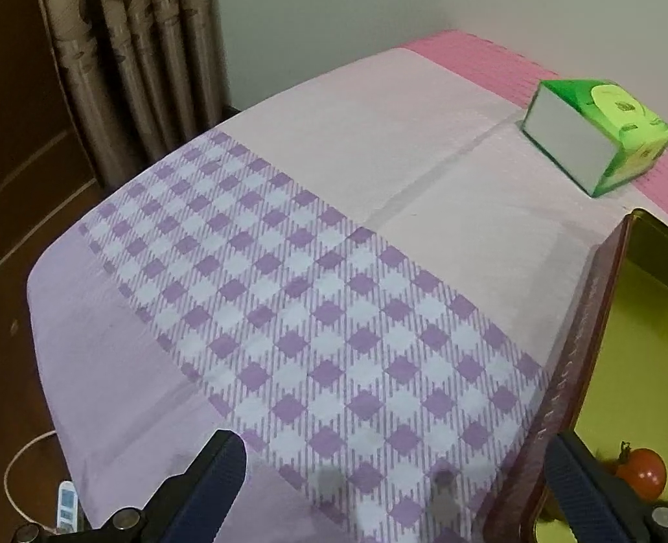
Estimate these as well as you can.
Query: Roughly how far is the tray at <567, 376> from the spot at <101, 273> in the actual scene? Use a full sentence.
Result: A straight line from the tray at <567, 376> to the spot at <101, 273> would be 0.286 m long.
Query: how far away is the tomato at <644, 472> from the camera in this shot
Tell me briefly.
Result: The tomato at <644, 472> is at a depth of 0.139 m.
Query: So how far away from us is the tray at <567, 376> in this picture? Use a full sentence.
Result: From the lens, the tray at <567, 376> is about 0.169 m away.
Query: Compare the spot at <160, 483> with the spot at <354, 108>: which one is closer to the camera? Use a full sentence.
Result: Depth-wise, of the spot at <160, 483> and the spot at <354, 108>, the nearer is the spot at <160, 483>.
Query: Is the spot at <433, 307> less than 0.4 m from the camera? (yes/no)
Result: Yes.
